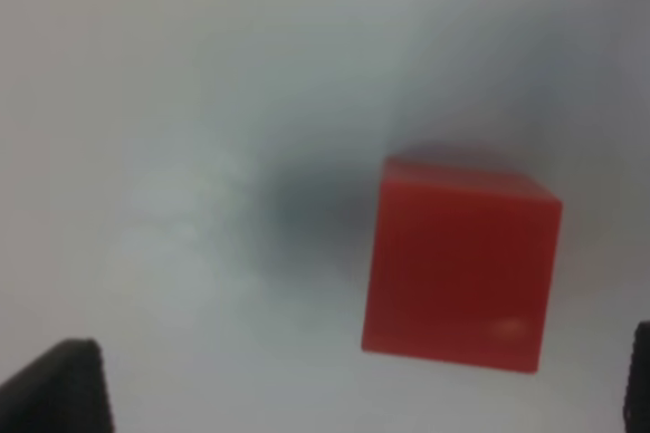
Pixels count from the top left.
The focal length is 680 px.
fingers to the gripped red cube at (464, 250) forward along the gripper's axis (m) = 0.027
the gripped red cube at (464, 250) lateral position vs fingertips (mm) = right: 25
